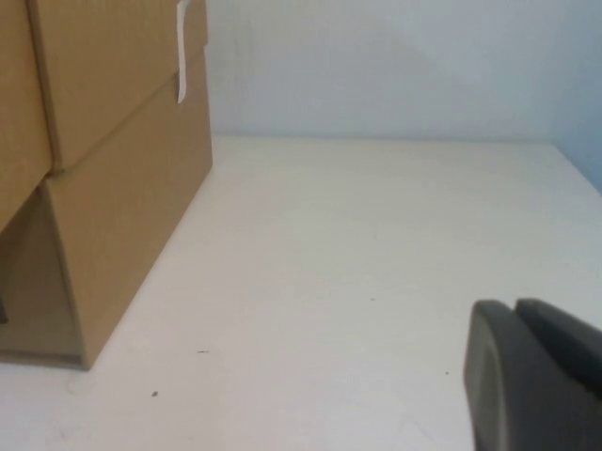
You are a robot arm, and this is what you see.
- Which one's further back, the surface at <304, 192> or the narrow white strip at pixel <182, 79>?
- The surface at <304, 192>
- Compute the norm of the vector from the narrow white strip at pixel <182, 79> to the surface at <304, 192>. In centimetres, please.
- Around 18.2 cm
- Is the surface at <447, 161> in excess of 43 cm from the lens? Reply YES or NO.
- YES
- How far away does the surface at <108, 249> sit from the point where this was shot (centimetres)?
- Around 41.1 cm
